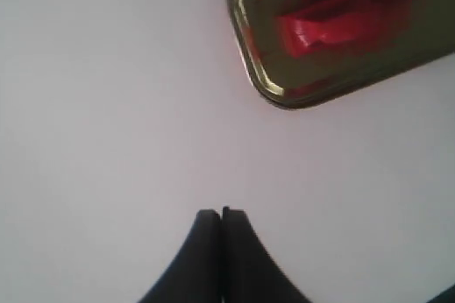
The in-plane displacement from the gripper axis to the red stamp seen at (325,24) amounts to 56mm right and 43mm up.
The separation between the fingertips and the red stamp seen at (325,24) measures 145mm.
